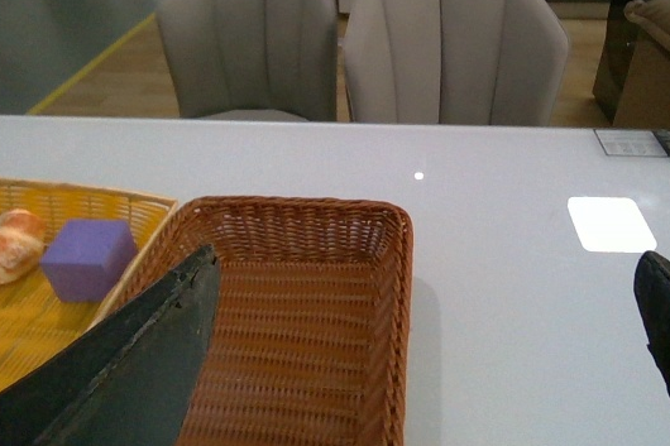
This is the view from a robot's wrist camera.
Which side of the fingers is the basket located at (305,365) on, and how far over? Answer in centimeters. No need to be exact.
8 cm to the left
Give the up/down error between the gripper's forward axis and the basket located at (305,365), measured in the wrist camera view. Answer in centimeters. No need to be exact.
32 cm down
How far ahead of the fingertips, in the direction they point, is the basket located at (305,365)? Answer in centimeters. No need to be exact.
Approximately 21 cm
